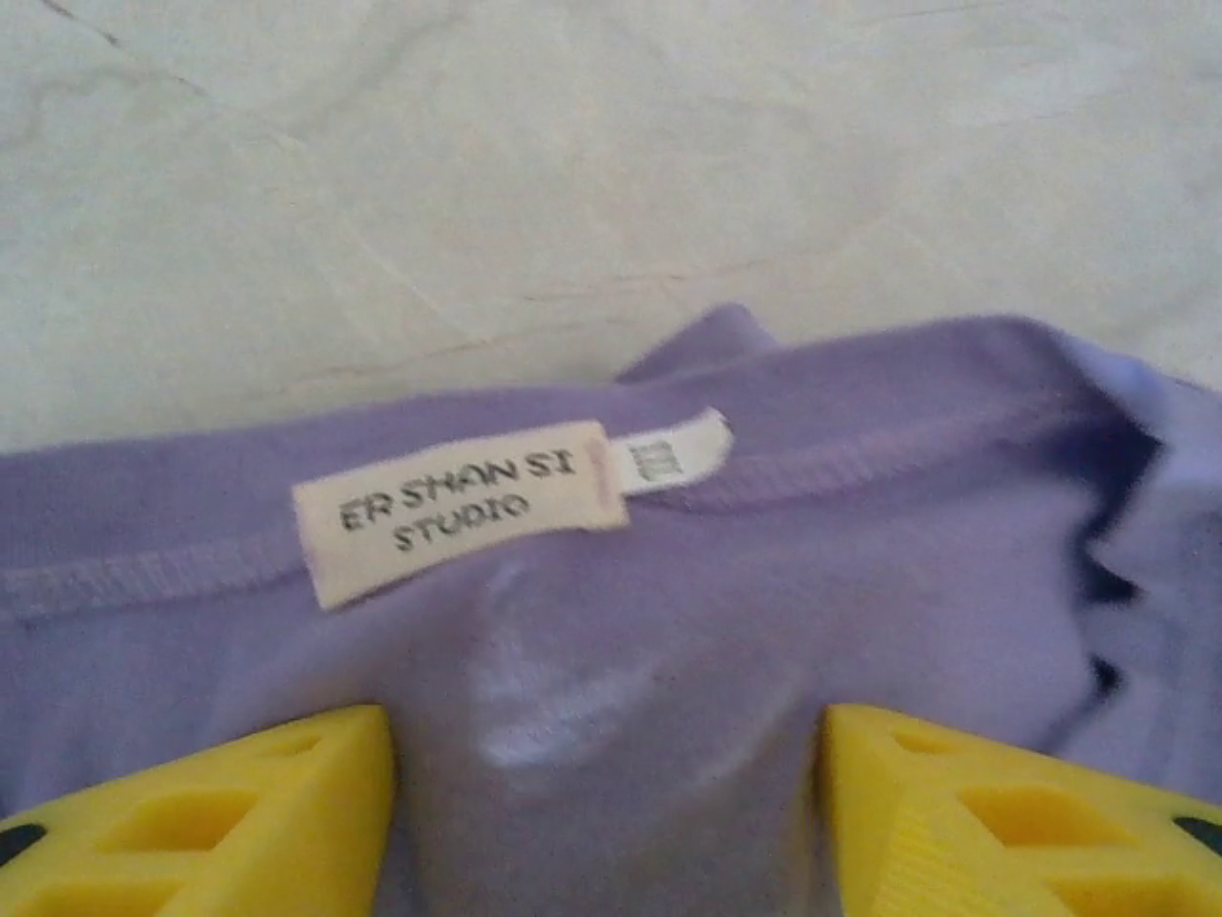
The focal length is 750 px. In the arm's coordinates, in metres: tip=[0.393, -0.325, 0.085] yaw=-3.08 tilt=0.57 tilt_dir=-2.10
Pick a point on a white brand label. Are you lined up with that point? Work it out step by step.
White brand label: pixel (459, 507)
Spot straight below the gripper: (606, 745)
Offset right in the picture ≈ -0.016 m
Offset up in the picture ≈ 0.029 m
Picture right, in the arm's axes = (cos(yaw), sin(yaw)) = (cos(-3.08), sin(-3.08)) = (-0.998, -0.062)
Picture up, in the arm's axes = (-sin(yaw), cos(yaw)) = (0.062, -0.998)
Move = offset right · picture right + offset up · picture up = -0.016 · (-0.998, -0.062) + 0.029 · (0.062, -0.998) = (0.018, -0.028) m
Goal = tip + move = (0.393, -0.325) + (0.018, -0.028) = (0.411, -0.353) m
Distance to move = √(0.018² + (-0.028)²) = 0.033 m
Lined up (within 0.02 m)? 0.033 ≥ 0.02, so no
